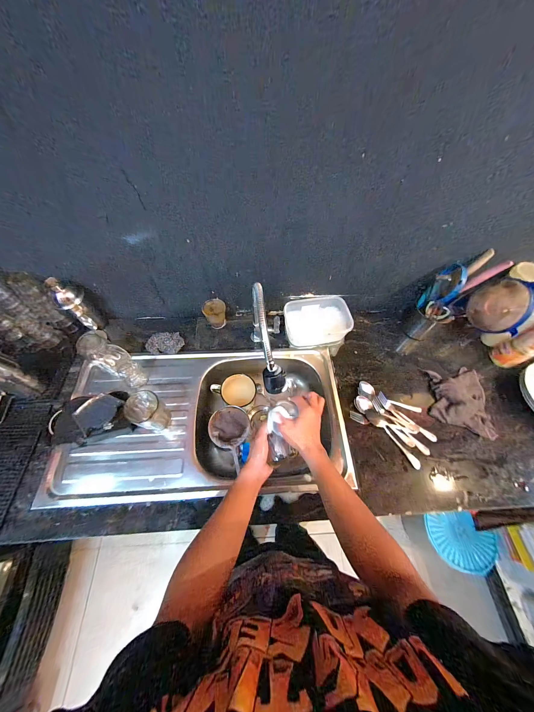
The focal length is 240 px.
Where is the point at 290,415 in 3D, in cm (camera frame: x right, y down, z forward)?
(5.0, 12.6, 50.0)

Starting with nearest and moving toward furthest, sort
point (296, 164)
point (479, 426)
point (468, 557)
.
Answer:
point (296, 164) → point (479, 426) → point (468, 557)

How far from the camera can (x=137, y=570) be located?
1.25 meters

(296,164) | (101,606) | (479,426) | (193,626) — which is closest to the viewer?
(193,626)

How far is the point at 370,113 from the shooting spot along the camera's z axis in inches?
19.75

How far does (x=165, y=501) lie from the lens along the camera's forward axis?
0.56 metres

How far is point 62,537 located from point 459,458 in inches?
38.37

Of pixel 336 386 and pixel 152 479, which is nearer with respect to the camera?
pixel 152 479

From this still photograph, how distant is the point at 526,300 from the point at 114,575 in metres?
1.94

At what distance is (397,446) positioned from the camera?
61.7cm

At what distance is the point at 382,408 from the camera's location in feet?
2.17

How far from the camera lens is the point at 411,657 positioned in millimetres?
215

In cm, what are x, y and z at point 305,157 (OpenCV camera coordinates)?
(9.3, -47.9, 57.1)

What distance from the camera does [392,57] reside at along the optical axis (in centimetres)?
44.8

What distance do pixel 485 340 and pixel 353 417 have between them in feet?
1.76

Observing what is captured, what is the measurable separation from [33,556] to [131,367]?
39.28 inches

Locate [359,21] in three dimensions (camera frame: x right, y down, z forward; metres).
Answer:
(0.170, -0.617, 0.437)

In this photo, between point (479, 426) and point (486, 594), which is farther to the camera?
point (486, 594)

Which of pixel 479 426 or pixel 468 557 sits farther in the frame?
pixel 468 557

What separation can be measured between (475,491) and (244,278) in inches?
33.12

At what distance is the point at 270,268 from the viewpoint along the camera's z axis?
73.4 centimetres

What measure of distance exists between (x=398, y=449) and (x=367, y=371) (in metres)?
0.23

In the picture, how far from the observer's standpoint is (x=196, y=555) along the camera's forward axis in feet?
1.19
